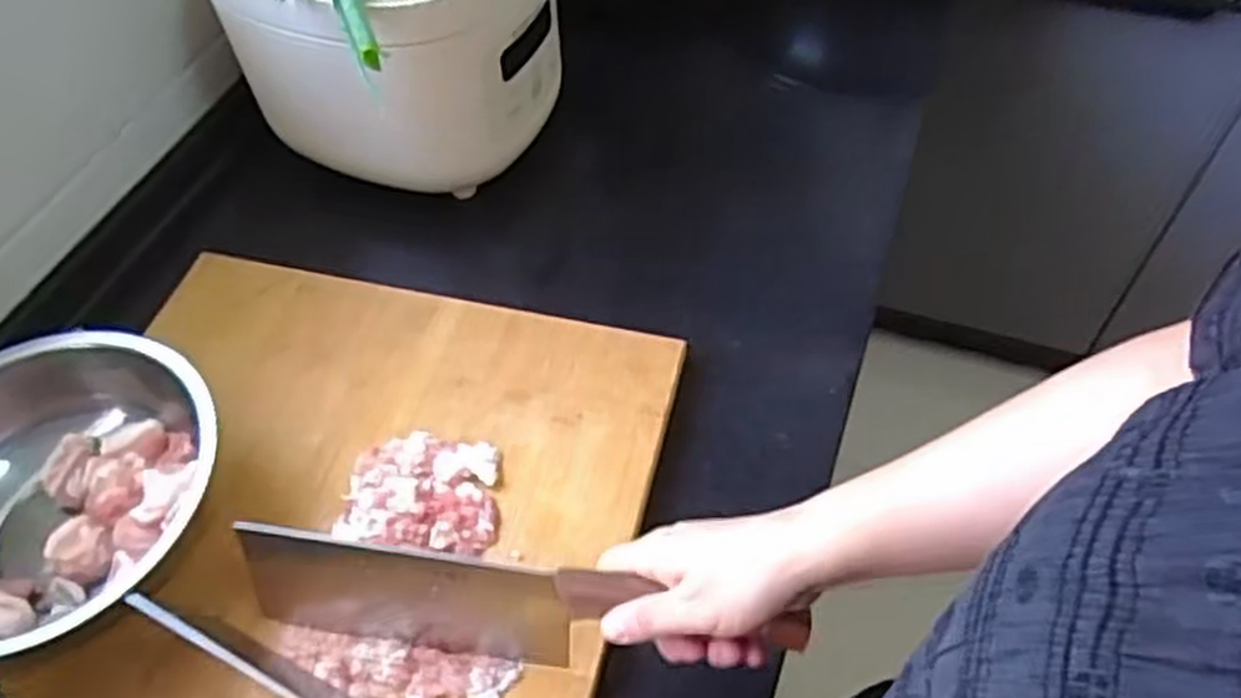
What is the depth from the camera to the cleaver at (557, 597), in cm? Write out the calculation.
Opposite edges: (249, 572), (807, 645)
Physical span across the view ~ 30.5 cm
Span in pixels = sqrt((807 - 249)**2 + (645 - 572)**2) = 563 px
Focal length ~ 910 px
Distance = focal length * physical span / span in pixels = 910 * 30.5 / 563 = 49.3 cm
